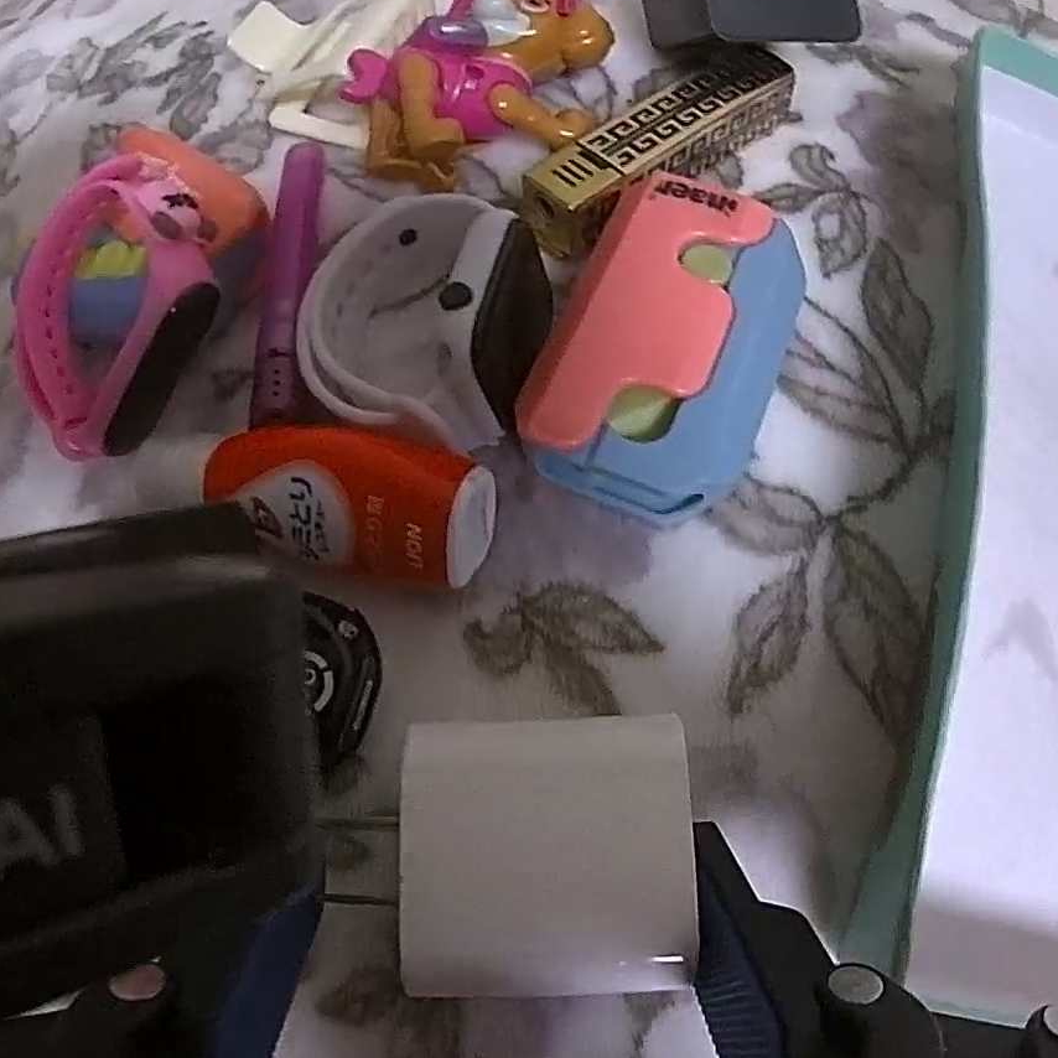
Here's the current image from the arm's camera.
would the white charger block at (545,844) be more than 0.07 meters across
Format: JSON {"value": false}
